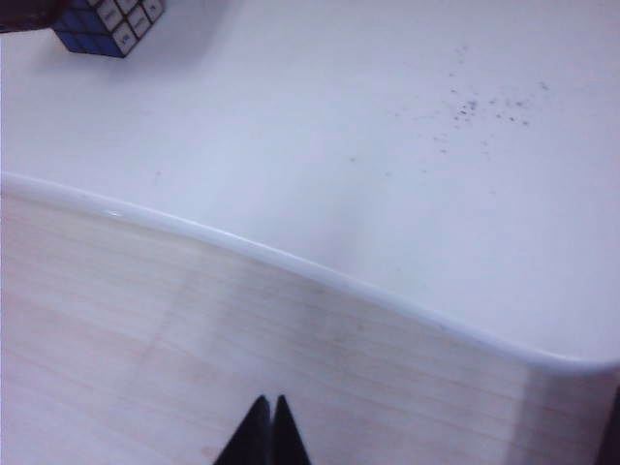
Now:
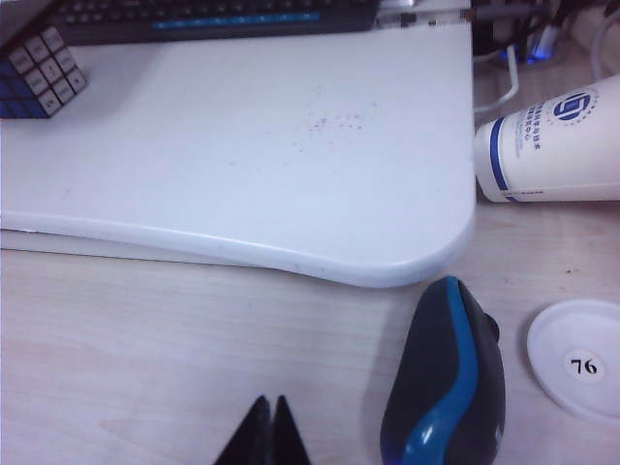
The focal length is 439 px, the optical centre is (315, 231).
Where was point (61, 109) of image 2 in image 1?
[137, 46]
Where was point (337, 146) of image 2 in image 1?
[494, 151]
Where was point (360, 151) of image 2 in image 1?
[528, 164]
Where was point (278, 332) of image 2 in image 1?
[397, 371]
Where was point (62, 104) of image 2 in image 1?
[138, 39]
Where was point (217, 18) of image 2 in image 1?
out of view
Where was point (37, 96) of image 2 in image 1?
[110, 32]
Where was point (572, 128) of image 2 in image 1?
out of view
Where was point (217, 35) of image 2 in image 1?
out of view
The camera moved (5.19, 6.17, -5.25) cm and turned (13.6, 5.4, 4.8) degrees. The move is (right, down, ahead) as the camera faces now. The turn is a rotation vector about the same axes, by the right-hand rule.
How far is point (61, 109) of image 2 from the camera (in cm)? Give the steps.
In image 1: (137, 46)
Lens distortion: small
Corrected for the turn = (137, 46) rotated by (-13.6, -5.4, -4.8) degrees = (90, 171)
Disparity in y = 171 - 109 = 62 px
Pixels from centre = 171 - 231 = -60 px
Depth = (focal length × move down - pixels from centre × move ahead) / disparity = (439 × 6.17 - (-60) × (-5.25)) / 62 = (2708.63 - 315) / 62 = 2393.63 / 62 = 38.6 cm
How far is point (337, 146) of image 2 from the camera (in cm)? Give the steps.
In image 1: (494, 151)
Lens distortion: small
Corrected for the turn = (494, 151) rotated by (-13.6, -5.4, -4.8) degrees = (442, 245)
Disparity in x = 442 - 337 = 105 px
Pixels from centre = 442 - 315 = 127 px
Depth = (focal length × move right - pixels from centre × move ahead) / disparity = (439 × 5.19 - 127 × (-5.25)) / 105 = (2278.41 - (-666.75)) / 105 = 2945.16 / 105 = 28.0 cm
